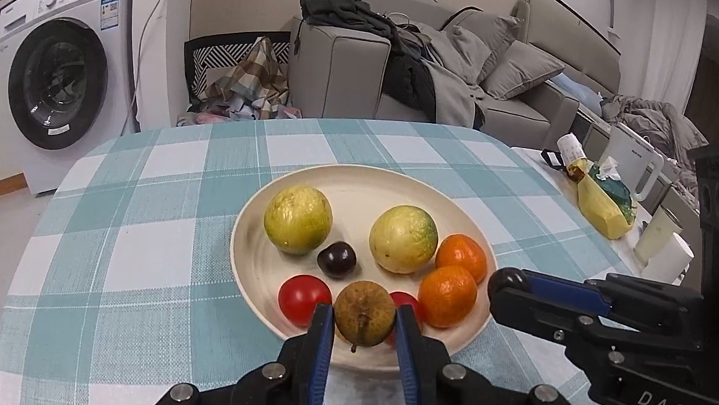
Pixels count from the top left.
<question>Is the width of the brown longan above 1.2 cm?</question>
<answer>Yes.</answer>
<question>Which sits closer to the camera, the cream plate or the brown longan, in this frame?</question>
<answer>The brown longan.</answer>
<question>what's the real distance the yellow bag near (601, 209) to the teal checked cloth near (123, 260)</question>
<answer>76.5 cm.</answer>
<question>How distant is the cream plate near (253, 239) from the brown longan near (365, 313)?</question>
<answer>13.5 cm.</answer>
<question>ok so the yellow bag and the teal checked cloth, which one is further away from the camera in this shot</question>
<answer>The yellow bag.</answer>
